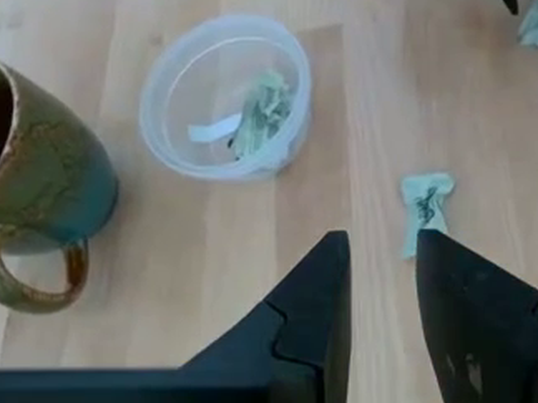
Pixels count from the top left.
Q: Compute the distance along the gripper's forward axis from the finger tips to the mug. Measure in cm. A rough figure will do. Just the number.
A: 15
Q: Please report the left/right offset of the mug from the gripper. Measure in cm. A rough figure will do. Just the number. Count right as positive.
A: -16
